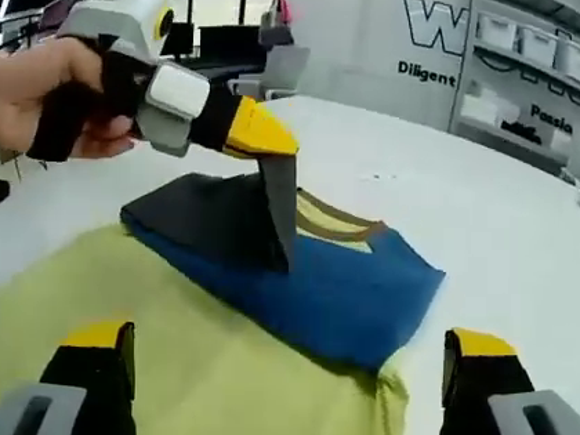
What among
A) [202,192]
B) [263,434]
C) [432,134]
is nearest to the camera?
[263,434]

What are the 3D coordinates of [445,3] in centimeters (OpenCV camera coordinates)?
(134.4, -178.2, 171.4)

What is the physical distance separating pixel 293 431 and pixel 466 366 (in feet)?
0.403

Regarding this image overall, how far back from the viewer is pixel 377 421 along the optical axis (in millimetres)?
143

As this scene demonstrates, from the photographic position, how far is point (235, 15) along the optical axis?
10.018ft

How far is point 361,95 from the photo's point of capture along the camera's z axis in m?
1.073

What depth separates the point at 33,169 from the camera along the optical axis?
0.387 meters

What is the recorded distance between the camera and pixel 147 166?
430 millimetres

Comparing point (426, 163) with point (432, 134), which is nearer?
point (426, 163)

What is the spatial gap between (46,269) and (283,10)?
2645 mm

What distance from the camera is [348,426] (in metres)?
0.149

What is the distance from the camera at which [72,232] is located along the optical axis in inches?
10.66

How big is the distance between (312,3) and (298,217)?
2.516 m

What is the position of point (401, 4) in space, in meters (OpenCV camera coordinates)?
(0.986, -1.822, 1.901)

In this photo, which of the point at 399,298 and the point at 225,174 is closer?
the point at 399,298

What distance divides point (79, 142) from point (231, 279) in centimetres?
16.4

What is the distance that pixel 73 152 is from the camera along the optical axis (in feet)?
0.484

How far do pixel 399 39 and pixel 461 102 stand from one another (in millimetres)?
932

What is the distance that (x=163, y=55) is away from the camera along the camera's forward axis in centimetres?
228.7

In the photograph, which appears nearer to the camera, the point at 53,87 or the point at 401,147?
the point at 53,87

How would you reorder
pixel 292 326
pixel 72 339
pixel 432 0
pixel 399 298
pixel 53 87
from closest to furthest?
pixel 72 339, pixel 53 87, pixel 292 326, pixel 399 298, pixel 432 0

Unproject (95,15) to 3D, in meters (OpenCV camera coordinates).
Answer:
(-0.114, -0.116, 0.111)

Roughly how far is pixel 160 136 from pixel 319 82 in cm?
252.4
